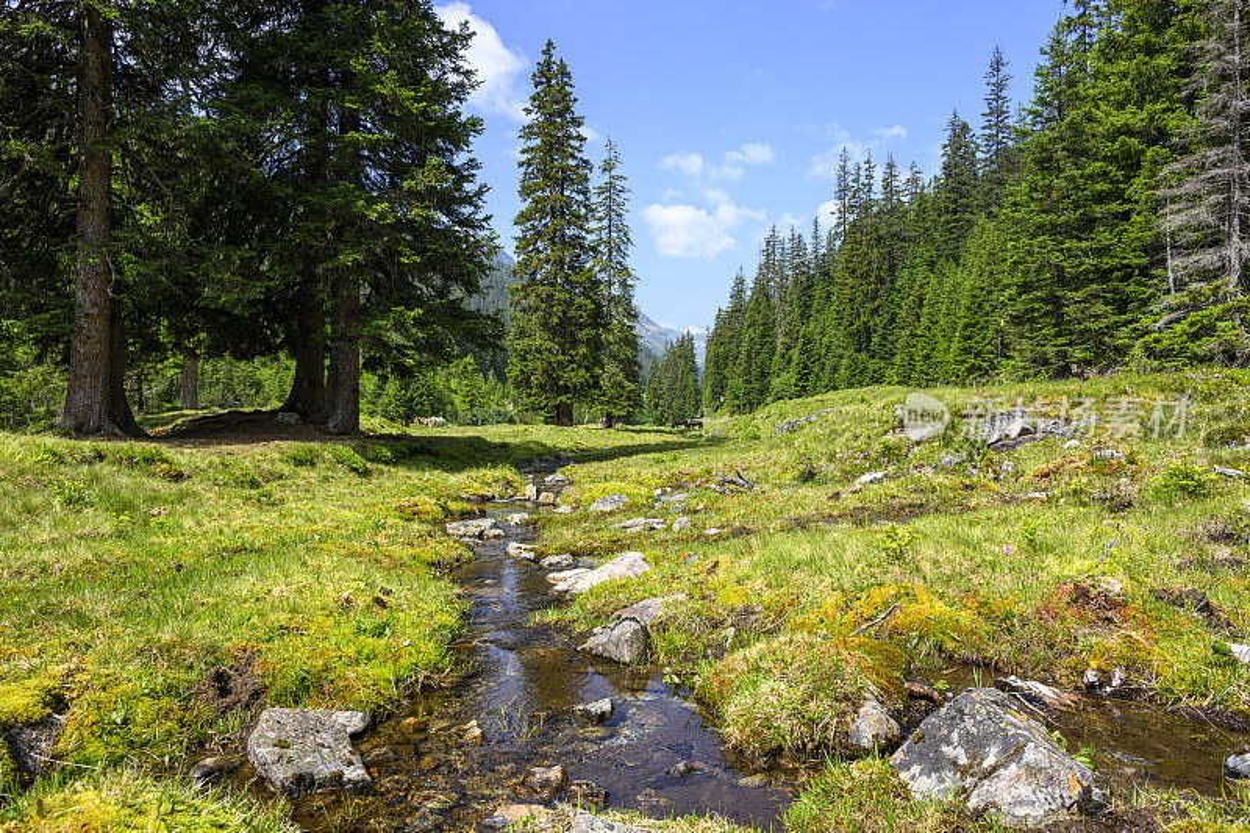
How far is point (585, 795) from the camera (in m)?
3.779
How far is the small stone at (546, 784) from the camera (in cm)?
392.2
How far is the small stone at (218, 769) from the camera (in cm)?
390.8
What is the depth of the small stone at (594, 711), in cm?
486.3
